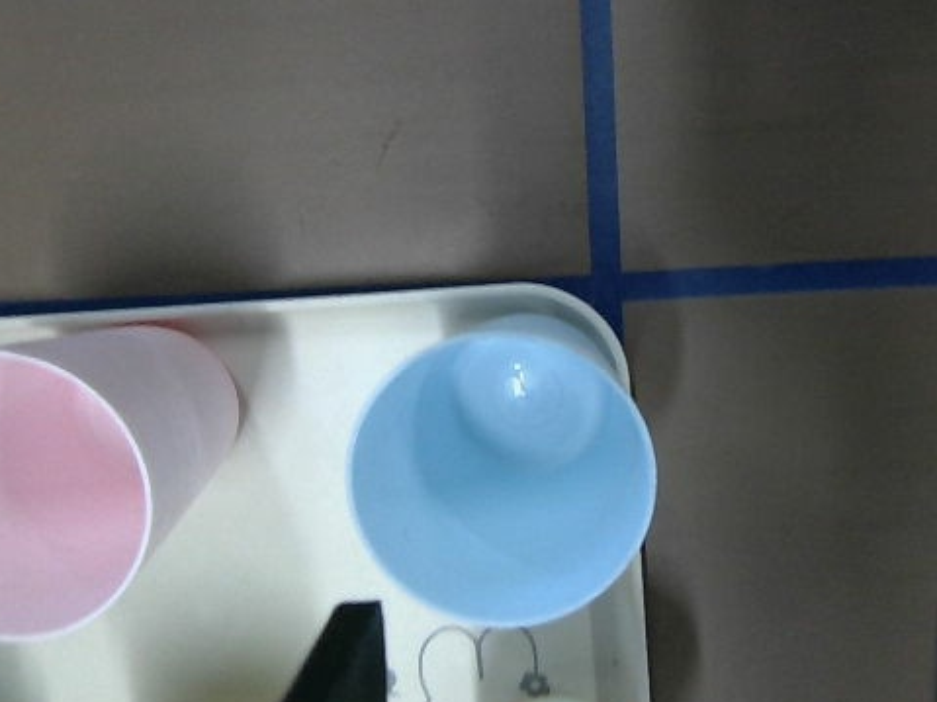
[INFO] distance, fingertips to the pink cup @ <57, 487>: 21.2 centimeters
